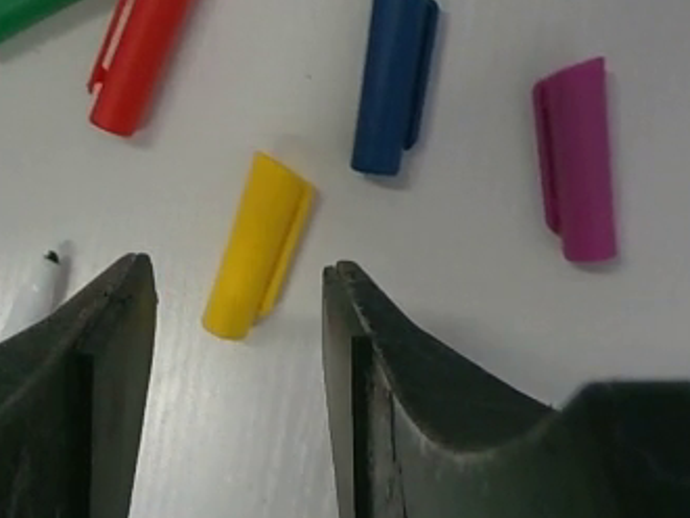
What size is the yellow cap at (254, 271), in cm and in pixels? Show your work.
Actual size ~ 4.0 cm
Opposite edges: (233, 339), (286, 168)
Size in the image = sqrt((286 - 233)**2 + (339 - 168)**2) = 179 px
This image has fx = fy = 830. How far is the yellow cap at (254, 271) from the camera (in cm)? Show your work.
Distance from the camera = focal length * actual size / size in the image = 830 * 4.0 / 179 = 18.5 cm
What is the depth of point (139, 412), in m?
0.136
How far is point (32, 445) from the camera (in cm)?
7.6
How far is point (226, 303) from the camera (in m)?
0.182
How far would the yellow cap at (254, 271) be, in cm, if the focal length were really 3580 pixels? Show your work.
Distance from the camera = focal length * actual size / size in the image = 3580 * 4.0 / 179 = 80.0 cm
